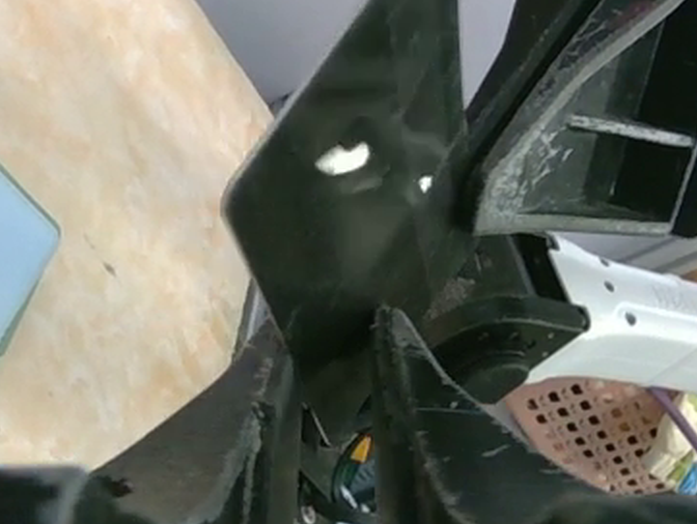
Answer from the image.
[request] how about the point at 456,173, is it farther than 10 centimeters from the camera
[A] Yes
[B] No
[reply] A
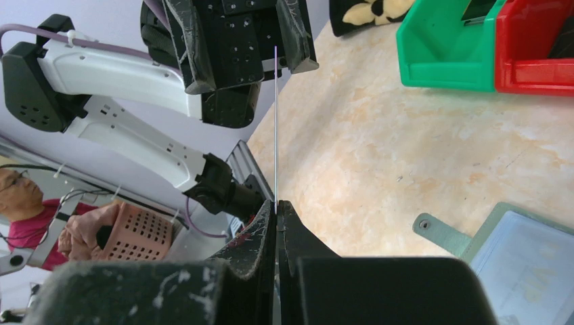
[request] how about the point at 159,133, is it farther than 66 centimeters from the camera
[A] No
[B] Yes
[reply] A
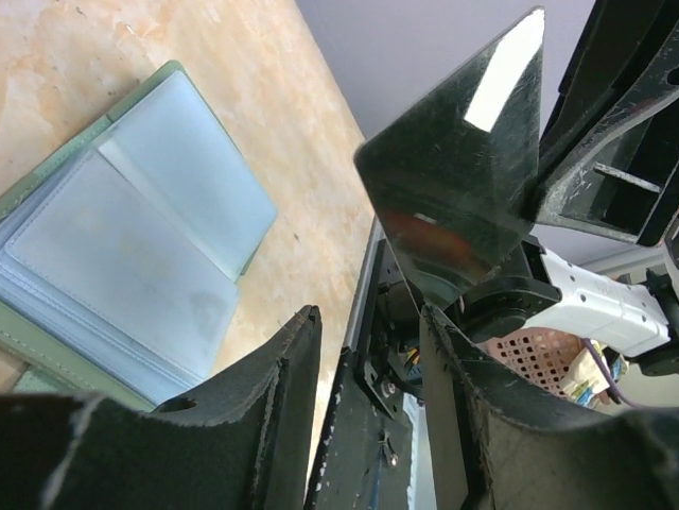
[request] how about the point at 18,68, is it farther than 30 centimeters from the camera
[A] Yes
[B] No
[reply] B
